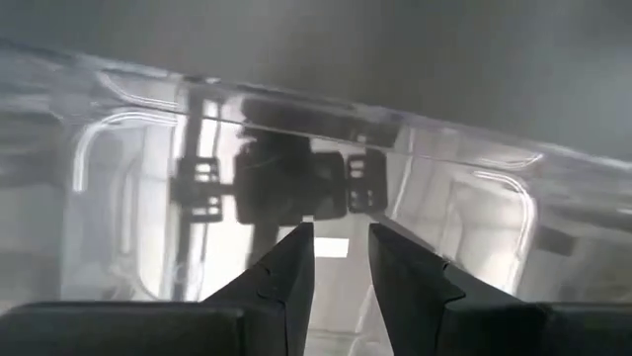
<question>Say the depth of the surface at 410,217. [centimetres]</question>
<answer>15.8 centimetres</answer>
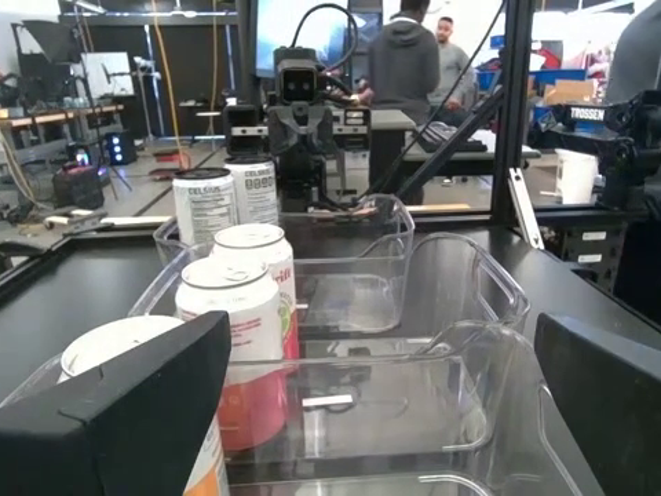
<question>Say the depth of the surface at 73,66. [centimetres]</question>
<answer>364.3 centimetres</answer>
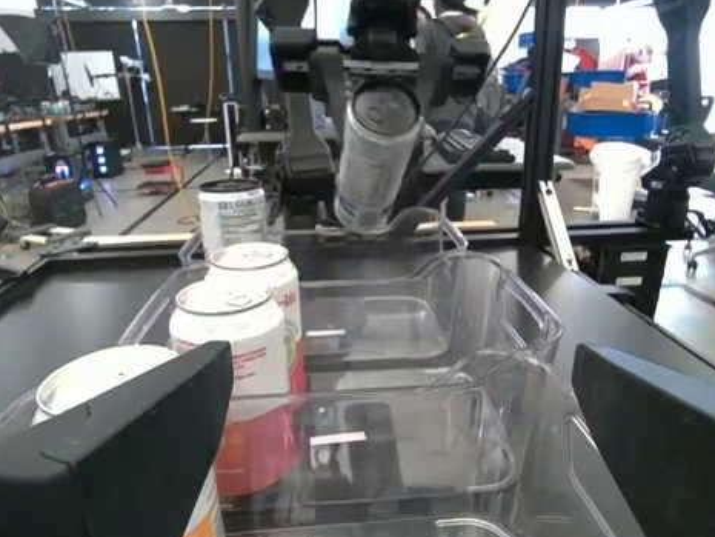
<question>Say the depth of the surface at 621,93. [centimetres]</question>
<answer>427.4 centimetres</answer>
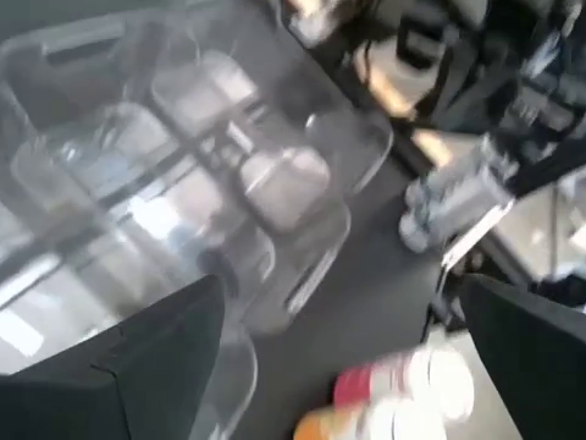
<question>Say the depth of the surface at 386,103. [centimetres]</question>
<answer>70.5 centimetres</answer>
